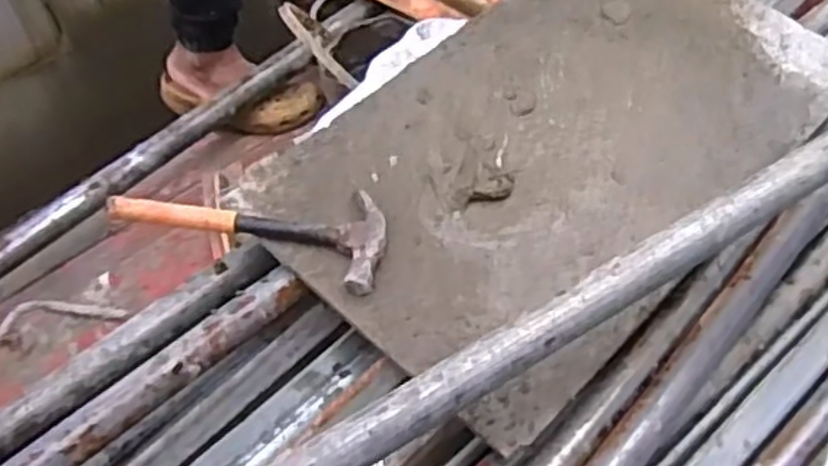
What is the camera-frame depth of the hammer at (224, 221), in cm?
96.7
